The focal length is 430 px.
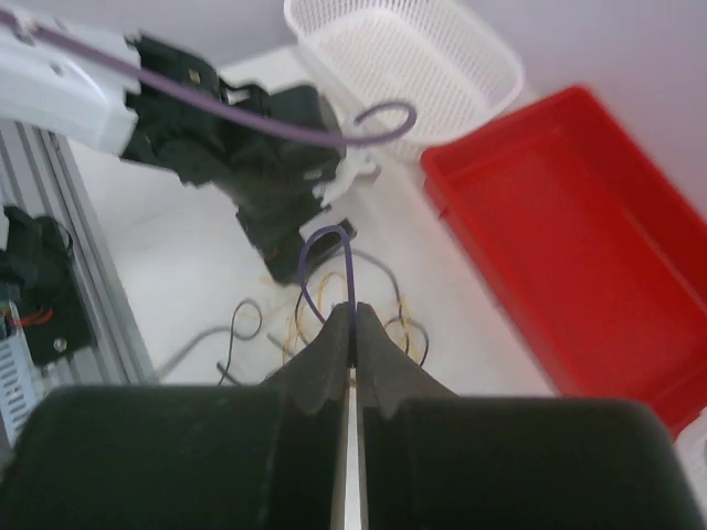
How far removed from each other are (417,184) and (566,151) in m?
0.25

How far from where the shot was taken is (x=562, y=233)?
62.3 centimetres

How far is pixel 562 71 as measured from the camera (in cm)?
67.5

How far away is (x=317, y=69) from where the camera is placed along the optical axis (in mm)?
659

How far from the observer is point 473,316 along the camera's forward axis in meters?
0.57

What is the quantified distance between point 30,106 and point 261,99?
14.4 cm

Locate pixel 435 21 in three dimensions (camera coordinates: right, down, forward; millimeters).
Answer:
(132, -400, 715)

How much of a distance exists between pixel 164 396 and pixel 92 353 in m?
0.57

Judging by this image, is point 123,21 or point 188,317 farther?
point 123,21

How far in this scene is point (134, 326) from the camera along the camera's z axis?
52.4 cm

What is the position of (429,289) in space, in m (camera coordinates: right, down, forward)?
(0.097, 0.038, 0.575)

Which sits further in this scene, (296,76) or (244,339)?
(296,76)

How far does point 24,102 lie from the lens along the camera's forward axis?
0.23 metres

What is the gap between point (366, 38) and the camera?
71.4cm

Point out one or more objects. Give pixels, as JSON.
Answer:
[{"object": "dark purple wire", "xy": [350, 272]}]

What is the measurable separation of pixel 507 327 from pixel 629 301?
0.611 feet

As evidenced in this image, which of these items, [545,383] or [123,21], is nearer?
[545,383]

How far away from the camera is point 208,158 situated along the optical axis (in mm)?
298
